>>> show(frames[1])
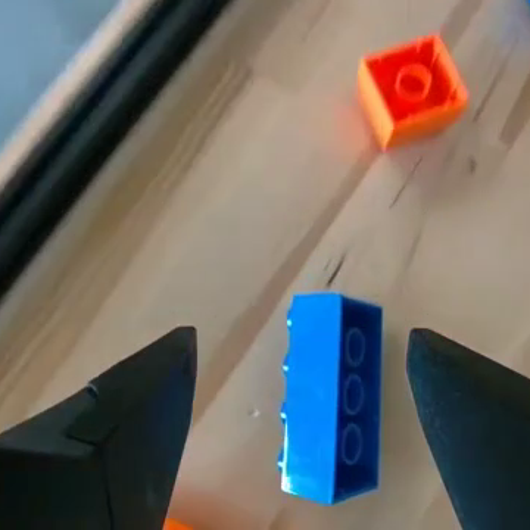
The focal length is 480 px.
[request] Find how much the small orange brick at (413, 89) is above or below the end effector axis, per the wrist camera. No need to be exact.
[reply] Up 58 millimetres
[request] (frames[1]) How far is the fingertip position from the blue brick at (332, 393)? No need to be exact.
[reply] About 46 millimetres
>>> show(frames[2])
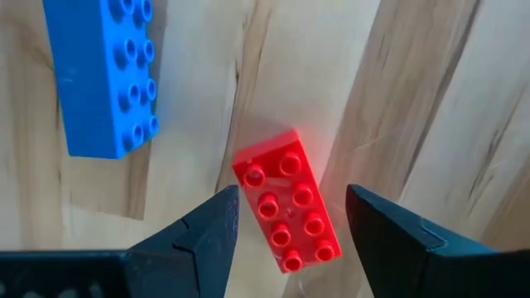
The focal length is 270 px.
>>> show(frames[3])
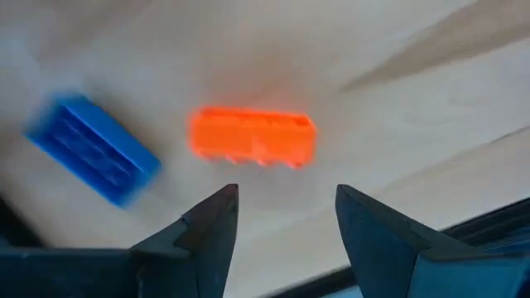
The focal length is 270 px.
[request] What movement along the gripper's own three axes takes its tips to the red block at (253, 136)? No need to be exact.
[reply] Left 17 millimetres / up 17 millimetres / forward 31 millimetres
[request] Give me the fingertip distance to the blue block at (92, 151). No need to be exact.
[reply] About 120 millimetres
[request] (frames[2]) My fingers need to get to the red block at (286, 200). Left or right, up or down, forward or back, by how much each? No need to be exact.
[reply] Left 3 millimetres / down 9 millimetres / forward 10 millimetres
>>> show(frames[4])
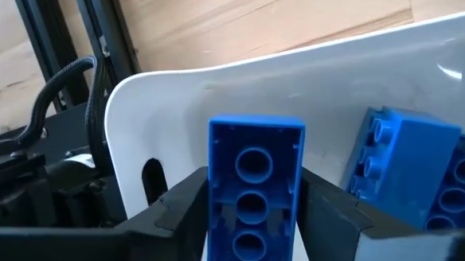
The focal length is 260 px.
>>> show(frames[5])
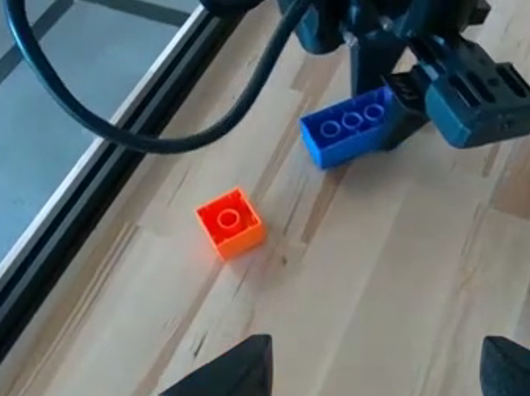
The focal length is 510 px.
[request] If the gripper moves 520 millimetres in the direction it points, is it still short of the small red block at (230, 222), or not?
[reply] No
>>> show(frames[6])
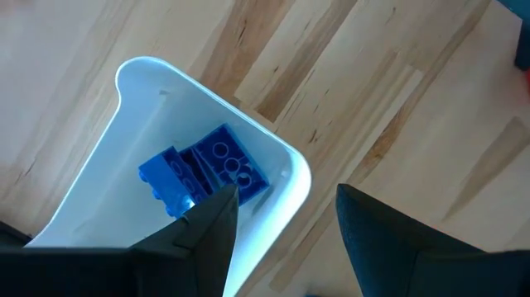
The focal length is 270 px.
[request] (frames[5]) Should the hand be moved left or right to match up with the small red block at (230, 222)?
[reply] Left
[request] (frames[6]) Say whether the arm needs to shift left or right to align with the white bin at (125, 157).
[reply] Left
